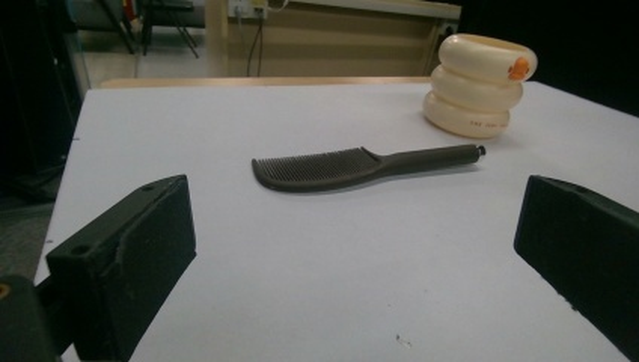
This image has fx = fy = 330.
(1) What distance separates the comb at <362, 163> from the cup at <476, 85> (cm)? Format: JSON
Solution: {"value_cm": 17.5}
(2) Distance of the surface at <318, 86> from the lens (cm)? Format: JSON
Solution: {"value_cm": 47.0}
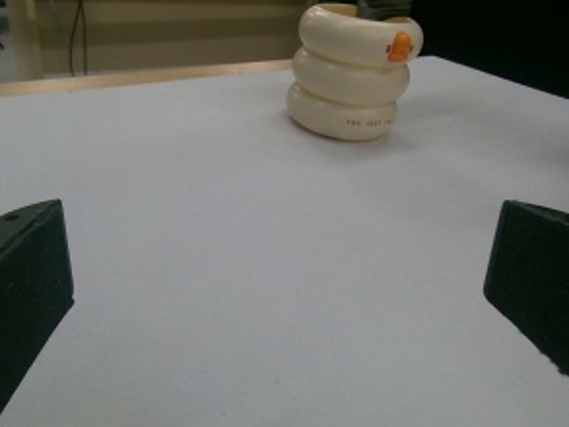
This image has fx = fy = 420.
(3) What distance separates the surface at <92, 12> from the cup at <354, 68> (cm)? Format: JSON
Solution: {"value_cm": 138.0}
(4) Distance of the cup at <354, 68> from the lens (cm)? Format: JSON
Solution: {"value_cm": 34.5}
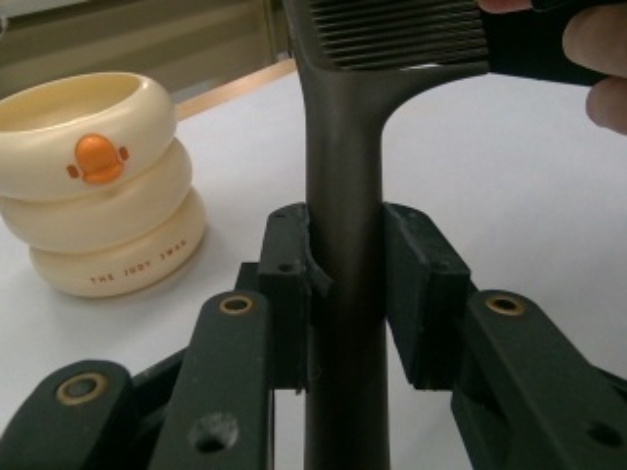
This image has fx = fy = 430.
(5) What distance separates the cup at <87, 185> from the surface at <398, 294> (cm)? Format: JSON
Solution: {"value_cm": 16.3}
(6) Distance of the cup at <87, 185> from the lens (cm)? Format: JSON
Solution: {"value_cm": 18.8}
